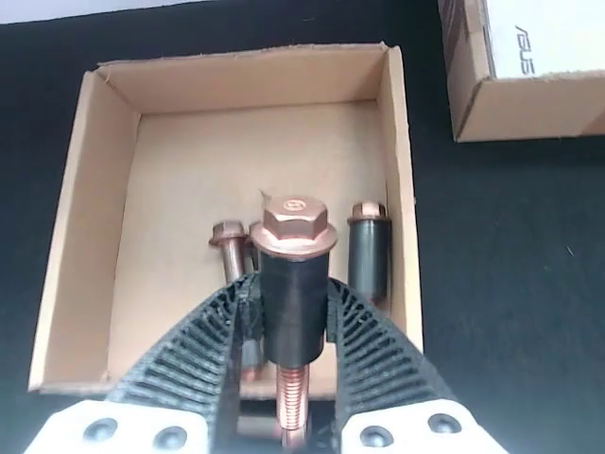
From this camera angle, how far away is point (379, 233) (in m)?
0.191

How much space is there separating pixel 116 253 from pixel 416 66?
0.186m

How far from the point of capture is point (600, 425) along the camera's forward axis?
0.573ft

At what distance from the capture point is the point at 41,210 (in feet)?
0.791

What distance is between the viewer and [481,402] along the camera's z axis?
0.605 ft

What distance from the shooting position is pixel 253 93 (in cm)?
22.6

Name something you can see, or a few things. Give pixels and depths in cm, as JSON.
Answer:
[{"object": "sleeved bolt", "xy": [296, 274], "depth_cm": 10.9}, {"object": "cardboard box", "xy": [85, 236], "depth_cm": 19.2}]

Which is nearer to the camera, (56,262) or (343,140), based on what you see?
(56,262)

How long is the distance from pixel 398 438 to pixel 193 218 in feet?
0.561

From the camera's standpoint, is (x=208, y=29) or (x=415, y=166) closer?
(x=415, y=166)

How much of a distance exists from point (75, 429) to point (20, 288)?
7.49 inches

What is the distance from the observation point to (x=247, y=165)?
0.229 meters

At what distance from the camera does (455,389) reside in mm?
187

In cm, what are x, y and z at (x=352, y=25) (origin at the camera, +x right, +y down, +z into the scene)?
(3.1, -11.4, 25.2)

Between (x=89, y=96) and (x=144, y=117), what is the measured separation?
1.71 inches

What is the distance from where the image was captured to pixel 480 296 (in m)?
0.197

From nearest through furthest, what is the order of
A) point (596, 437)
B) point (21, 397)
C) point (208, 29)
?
1. point (596, 437)
2. point (21, 397)
3. point (208, 29)

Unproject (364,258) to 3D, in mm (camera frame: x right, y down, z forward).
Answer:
(28, 17, 187)
